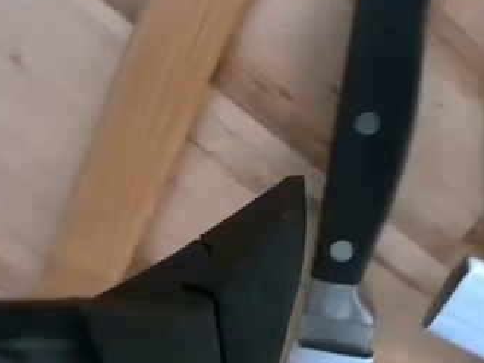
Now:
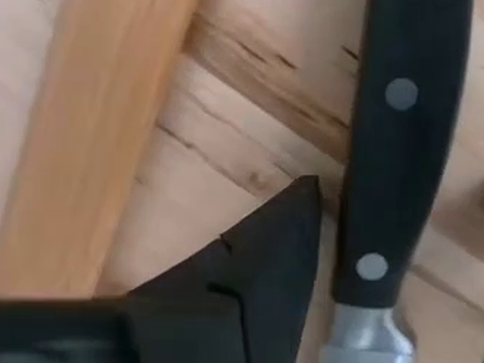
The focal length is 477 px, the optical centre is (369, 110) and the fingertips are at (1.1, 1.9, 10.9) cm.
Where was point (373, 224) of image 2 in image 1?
[344, 218]
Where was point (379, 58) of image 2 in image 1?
[352, 96]
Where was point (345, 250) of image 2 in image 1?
[322, 237]
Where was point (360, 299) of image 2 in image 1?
[332, 276]
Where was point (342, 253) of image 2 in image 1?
[321, 239]
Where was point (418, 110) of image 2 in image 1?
[380, 137]
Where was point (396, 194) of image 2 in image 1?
[359, 196]
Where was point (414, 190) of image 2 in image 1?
[375, 195]
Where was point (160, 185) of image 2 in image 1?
[184, 184]
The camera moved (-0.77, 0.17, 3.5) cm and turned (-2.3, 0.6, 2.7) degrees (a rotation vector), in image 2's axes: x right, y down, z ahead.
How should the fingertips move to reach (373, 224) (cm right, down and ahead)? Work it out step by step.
Same point in image 1: (344, 218)
Lens distortion: small
With the camera's turn undone = (344, 218) rotated by (2.3, -0.6, -2.7) degrees = (344, 199)
Shift in x = 344 - 373 = -29 px
Pixels from centre = 344 - 369 = -25 px
Depth = (focal length * move right - pixels from centre * move ahead) / shift = (477 * (-0.77) - (-25) * 3.5) / (-29) = (-367.29 - (-87.5)) / (-29) = -279.79 / (-29) = 9.6 cm
Right of the camera = (x - centre x) * depth / focal length = (373 - 369) * 9.6 / 477 = 0.1 cm
Down from the camera = (y - centre y) * depth / focal length = (224 - 110) * 9.6 / 477 = 2.3 cm
From the fingertips = (right, down, depth) - fingertips = (0.1, 2.3, 9.6) - (1.1, 1.9, 10.9) = (-1.0, 0.4, -1.3) cm
Would closing now pinch that exact spot? yes
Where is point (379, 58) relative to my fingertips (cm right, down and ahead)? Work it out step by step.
Same point in image 1: (352, 96)
Lens distortion: small
With the camera's turn undone = (352, 96) rotated by (2.3, -0.6, -2.7) degrees = (346, 78)
Shift in x = 346 - 379 = -33 px
Pixels from centre = 346 - 369 = -23 px
Depth = (focal length * move right - pixels from centre * move ahead) / shift = (477 * (-0.77) - (-23) * 3.5) / (-33) = (-367.29 - (-80.5)) / (-33) = -286.79 / (-33) = 8.7 cm
Right of the camera = (x - centre x) * depth / focal length = (379 - 369) * 8.7 / 477 = 0.2 cm
Down from the camera = (y - centre y) * depth / focal length = (58 - 110) * 8.7 / 477 = -0.9 cm
From the fingertips = (right, down, depth) - fingertips = (0.2, -0.9, 8.7) - (1.1, 1.9, 10.9) = (-0.9, -2.8, -2.2) cm
Would closing now pinch that exact spot? no
